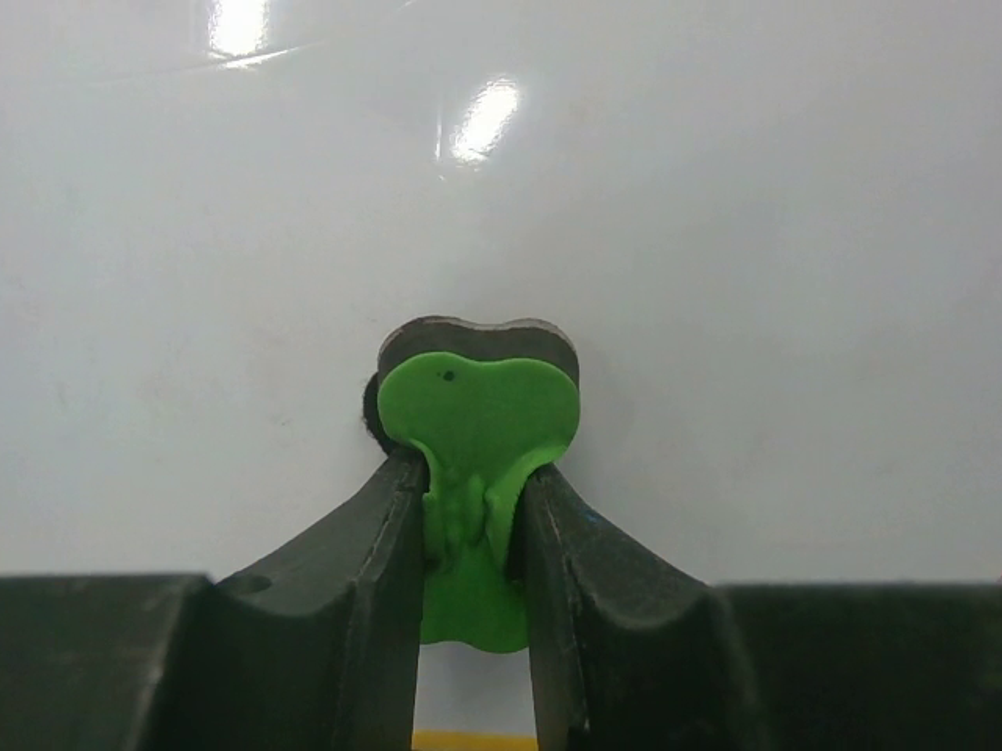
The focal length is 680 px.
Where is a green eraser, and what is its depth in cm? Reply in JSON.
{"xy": [476, 382], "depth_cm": 11.9}
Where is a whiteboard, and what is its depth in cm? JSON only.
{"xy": [808, 196], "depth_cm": 16.2}
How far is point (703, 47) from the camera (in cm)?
15.6
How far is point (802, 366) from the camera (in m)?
0.169
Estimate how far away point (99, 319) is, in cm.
16.3
